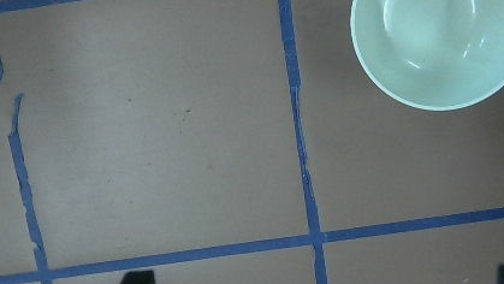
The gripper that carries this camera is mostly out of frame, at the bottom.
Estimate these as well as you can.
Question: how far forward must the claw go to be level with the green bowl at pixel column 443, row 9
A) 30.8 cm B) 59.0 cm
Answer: A) 30.8 cm

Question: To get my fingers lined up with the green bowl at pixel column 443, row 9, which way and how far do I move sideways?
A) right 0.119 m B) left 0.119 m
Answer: A) right 0.119 m

